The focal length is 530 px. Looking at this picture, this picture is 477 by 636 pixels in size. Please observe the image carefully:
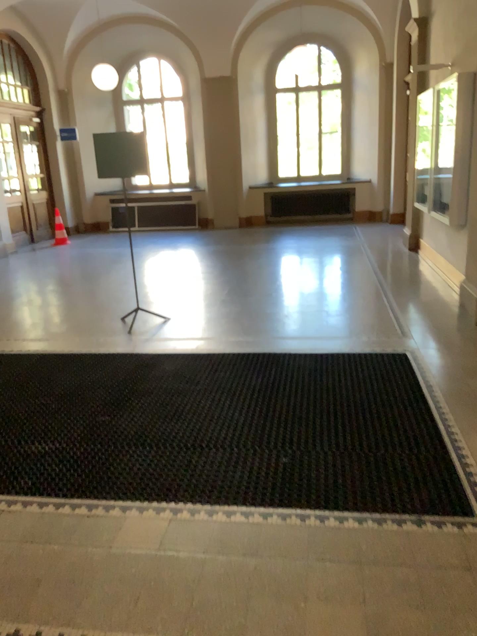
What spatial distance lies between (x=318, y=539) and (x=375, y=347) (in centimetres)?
232

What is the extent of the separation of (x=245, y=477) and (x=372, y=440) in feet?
2.45

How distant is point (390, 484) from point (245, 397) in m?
1.22

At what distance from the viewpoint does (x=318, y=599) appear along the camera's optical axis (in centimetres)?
187

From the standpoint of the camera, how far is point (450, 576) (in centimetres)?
193

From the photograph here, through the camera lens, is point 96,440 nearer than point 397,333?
Yes

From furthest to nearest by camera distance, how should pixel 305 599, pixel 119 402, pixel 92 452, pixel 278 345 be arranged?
pixel 278 345
pixel 119 402
pixel 92 452
pixel 305 599

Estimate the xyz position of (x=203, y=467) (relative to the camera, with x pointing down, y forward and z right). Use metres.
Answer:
(0.79, 2.71, -0.17)

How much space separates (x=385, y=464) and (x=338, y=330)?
2109 millimetres

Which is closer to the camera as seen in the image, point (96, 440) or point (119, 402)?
point (96, 440)

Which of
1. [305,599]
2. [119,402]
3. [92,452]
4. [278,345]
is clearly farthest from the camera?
[278,345]

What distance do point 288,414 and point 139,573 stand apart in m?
1.42

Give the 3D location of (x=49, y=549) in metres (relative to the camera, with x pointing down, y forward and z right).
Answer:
(0.98, 2.18, -0.77)

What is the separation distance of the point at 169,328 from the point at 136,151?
1651 mm

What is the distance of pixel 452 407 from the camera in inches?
125

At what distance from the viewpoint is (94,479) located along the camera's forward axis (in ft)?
8.68

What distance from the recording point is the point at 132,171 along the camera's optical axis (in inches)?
195

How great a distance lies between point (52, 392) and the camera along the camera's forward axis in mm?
3734

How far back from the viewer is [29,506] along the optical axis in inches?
97.1

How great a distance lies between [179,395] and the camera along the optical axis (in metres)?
3.59

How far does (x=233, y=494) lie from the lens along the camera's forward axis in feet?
8.13

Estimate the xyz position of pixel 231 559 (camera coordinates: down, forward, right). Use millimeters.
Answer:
(967, 2076, -25)
